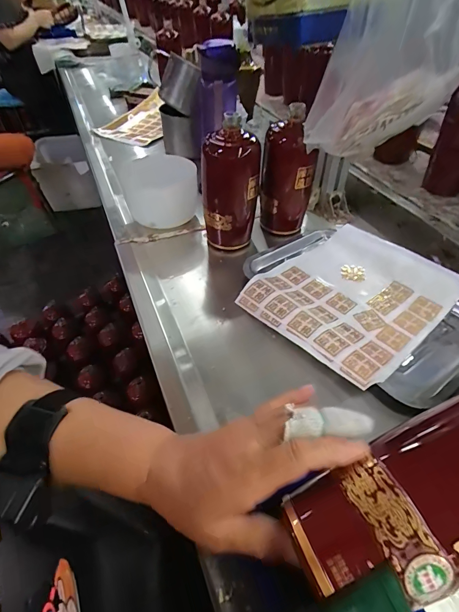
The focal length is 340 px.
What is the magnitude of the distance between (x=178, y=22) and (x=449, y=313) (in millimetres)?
1702

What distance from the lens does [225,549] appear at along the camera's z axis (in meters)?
0.216

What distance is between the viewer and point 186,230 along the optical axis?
1.904 feet

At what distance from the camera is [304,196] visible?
21.51 inches

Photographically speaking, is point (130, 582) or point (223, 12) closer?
point (130, 582)

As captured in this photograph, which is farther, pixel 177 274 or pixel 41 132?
pixel 41 132

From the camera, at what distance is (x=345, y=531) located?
0.200 m

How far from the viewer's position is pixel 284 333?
1.360 ft

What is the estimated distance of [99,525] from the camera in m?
0.341

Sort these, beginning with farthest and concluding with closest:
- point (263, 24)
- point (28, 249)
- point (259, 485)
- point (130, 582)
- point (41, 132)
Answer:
point (41, 132) → point (28, 249) → point (263, 24) → point (130, 582) → point (259, 485)

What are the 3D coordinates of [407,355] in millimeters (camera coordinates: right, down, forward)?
(214, 59, 407)

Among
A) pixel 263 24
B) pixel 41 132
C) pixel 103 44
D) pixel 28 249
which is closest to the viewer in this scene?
pixel 263 24

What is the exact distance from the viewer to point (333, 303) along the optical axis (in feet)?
1.533

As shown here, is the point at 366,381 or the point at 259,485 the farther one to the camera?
the point at 366,381

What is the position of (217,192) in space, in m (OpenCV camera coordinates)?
(-0.020, -0.179, 0.531)

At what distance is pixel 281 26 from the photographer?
39.7 cm

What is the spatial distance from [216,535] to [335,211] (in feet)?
1.823

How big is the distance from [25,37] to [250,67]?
4.307 ft

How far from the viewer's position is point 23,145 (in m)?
1.332

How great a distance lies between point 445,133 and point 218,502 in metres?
0.676

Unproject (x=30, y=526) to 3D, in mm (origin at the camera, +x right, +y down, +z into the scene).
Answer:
(-136, 151, 230)

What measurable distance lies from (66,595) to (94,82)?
181.8cm

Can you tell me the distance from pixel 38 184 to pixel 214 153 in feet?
4.963
